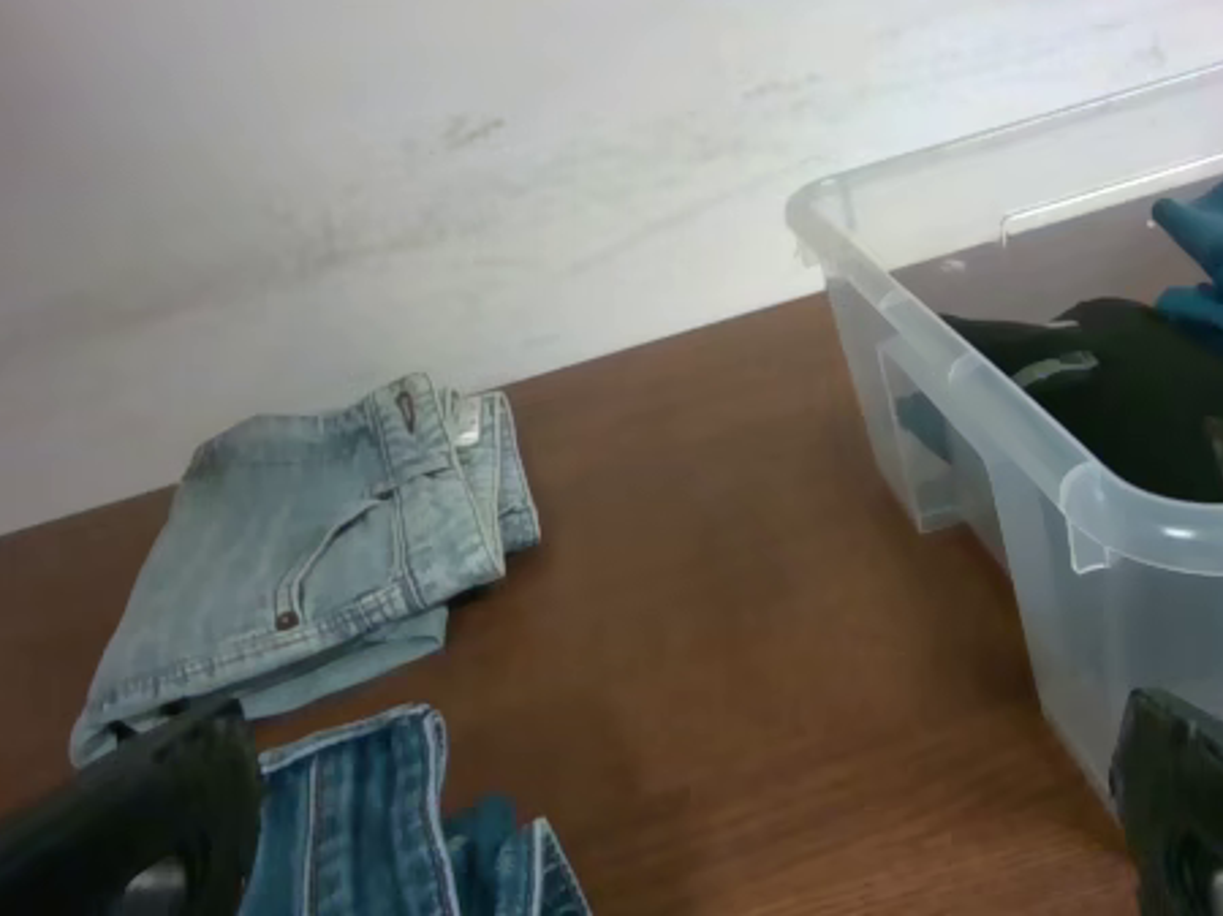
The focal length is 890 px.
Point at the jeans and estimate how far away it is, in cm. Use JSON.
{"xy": [354, 512], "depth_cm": 47.0}
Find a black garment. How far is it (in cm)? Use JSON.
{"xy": [1153, 400], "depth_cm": 29.4}
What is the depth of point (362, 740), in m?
0.267
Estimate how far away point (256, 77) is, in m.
0.529
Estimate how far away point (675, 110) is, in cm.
56.8
